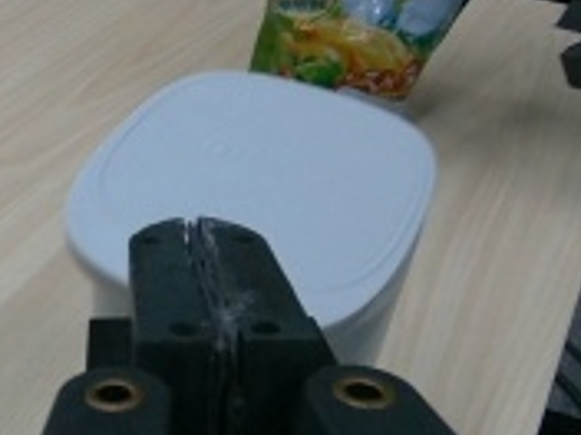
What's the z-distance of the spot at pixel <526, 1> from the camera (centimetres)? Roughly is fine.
Somewhere near 55 cm.

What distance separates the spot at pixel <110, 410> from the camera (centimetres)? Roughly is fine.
Estimated at 7 cm.

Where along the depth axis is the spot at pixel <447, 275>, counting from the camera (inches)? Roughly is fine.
Close to 13 in.

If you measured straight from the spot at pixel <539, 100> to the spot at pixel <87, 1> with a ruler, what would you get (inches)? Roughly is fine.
Straight line: 11 in.

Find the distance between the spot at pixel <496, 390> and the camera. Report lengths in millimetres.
Estimated at 279 mm.

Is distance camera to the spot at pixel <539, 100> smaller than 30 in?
yes

